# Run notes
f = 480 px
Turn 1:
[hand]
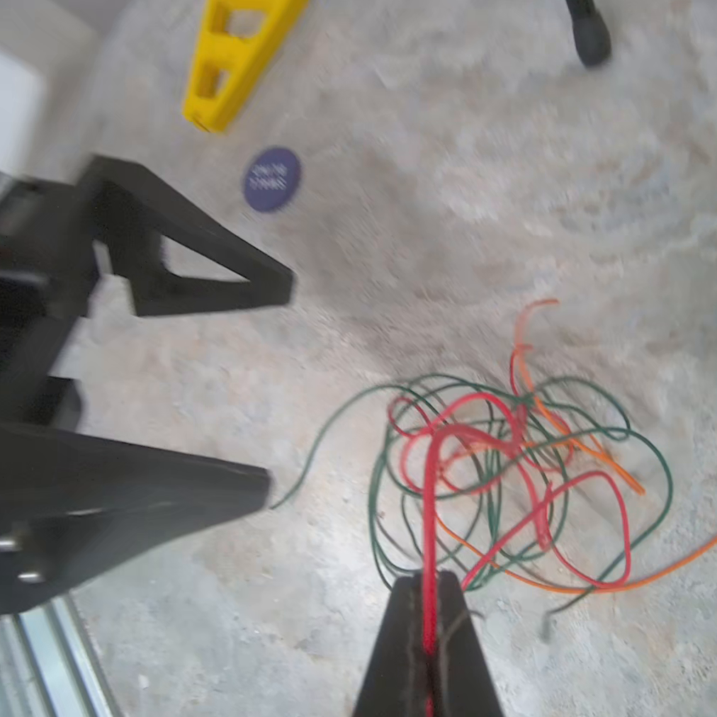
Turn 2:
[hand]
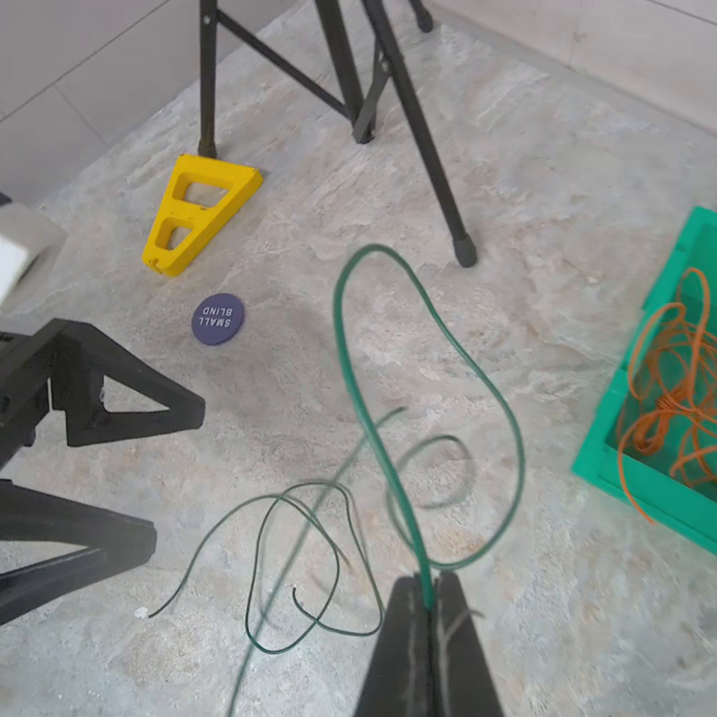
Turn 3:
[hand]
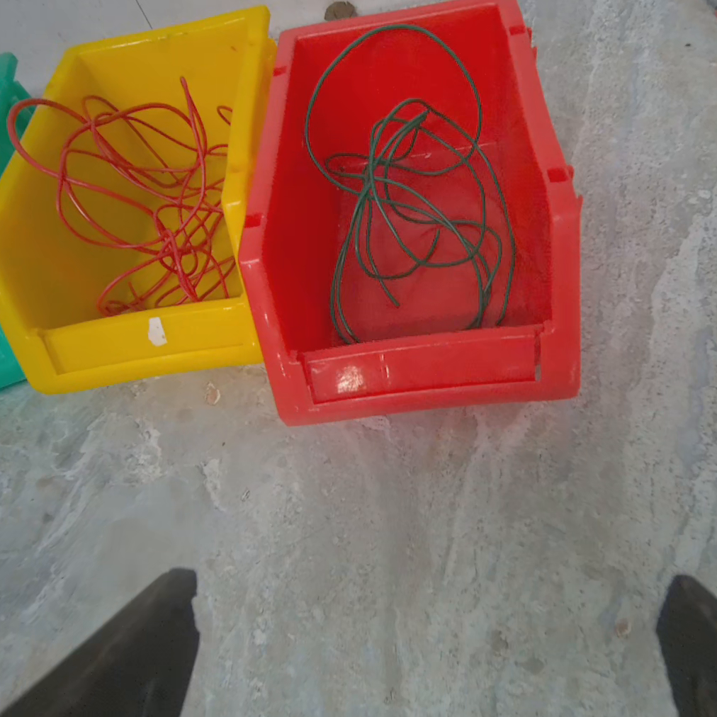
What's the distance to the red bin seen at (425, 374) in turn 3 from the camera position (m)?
Around 0.191 meters
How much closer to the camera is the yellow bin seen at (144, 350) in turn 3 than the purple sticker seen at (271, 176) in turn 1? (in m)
0.147 meters
